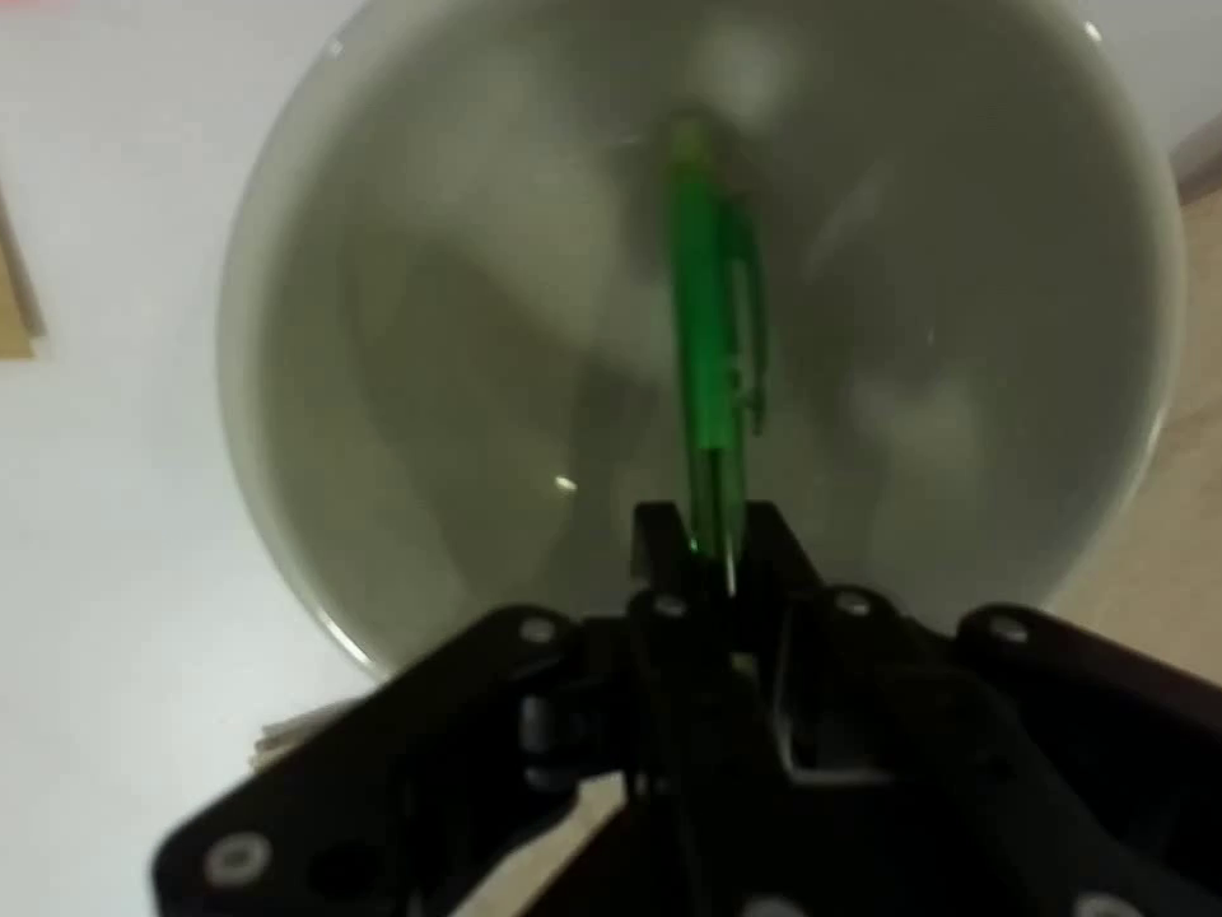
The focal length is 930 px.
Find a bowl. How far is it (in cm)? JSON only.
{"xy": [446, 348], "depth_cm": 17.1}
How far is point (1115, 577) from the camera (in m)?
0.219
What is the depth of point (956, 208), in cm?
15.1
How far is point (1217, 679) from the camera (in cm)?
23.0
